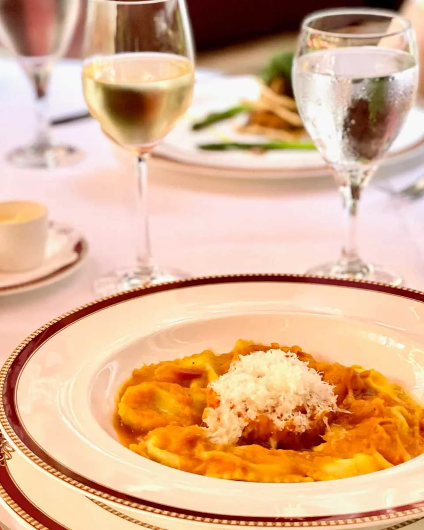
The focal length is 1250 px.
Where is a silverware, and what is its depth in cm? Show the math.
Location: (70, 118)
Edge pixels: (50, 123), (89, 114)
Size in the image = √((89 - 50)² + (123 - 114)²) = 40 px
Physical size ≈ 3.8 cm
Depth = focal length × physical size / size in the image = 1250 × 3.8 / 40 = 118.8 cm
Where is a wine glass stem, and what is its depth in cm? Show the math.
Location: (143, 219)
Edge pixels: (141, 154), (145, 275)
Size in the image = √((145 - 141)² + (275 - 154)²) = 121 px
Physical size ≈ 8.4 cm
Depth = focal length × physical size / size in the image = 1250 × 8.4 / 121 = 86.8 cm
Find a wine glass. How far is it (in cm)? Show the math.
Location: (354, 106)
Edge pixels: (352, 278), (354, 8)
Size in the image = √((354 - 352)² + (278 - 8)²) = 270 px
Physical size ≈ 17.9 cm
Depth = focal length × physical size / size in the image = 1250 × 17.9 / 270 = 82.9 cm
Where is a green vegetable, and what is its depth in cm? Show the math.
Location: (256, 146)
Edge pixels: (198, 146), (313, 145)
Size in the image = √((313 - 198)² + (146 - 145)²) = 115 px
Physical size ≈ 9.6 cm
Depth = focal length × physical size / size in the image = 1250 × 9.6 / 115 = 104.3 cm
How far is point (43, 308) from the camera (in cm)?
82.9
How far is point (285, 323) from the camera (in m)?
0.751
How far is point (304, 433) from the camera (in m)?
0.660
